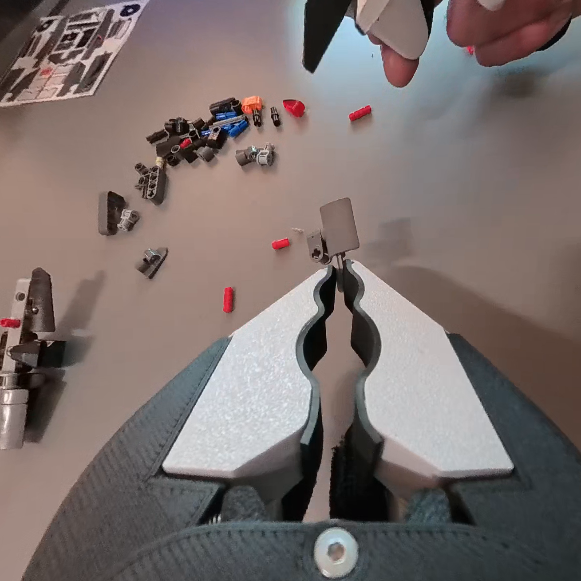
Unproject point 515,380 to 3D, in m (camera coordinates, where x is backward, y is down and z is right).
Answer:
(-0.143, 0.040, 0.100)

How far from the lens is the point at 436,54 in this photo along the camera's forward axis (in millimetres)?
248

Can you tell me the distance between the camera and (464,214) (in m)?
0.187

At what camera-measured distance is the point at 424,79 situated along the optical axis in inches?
9.50

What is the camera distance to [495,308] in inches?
6.28

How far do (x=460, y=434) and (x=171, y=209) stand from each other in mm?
249

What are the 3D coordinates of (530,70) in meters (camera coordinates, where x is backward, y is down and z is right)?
(-0.214, -0.139, 0.154)

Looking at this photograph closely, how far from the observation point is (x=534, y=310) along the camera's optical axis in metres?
0.152

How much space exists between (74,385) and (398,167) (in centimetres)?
23.4

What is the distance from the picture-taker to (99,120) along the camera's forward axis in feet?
1.161

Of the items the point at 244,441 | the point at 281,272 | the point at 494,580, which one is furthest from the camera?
the point at 281,272

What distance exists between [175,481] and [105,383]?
0.181 meters

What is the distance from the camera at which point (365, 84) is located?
10.19 inches

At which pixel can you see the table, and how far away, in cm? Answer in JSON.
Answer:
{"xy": [489, 202], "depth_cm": 18.4}

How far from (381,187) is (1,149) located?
0.375 m

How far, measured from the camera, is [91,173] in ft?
1.054

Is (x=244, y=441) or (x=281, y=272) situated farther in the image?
(x=281, y=272)
